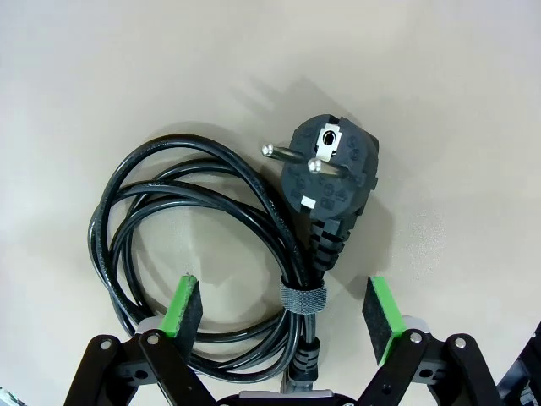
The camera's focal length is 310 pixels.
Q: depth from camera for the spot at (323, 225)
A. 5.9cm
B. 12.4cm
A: B. 12.4cm
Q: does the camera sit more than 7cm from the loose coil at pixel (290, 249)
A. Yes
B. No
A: A. Yes
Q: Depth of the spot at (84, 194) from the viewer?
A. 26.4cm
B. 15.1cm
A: B. 15.1cm
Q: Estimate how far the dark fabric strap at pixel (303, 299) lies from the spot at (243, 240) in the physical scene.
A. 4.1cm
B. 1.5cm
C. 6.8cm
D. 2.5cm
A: A. 4.1cm
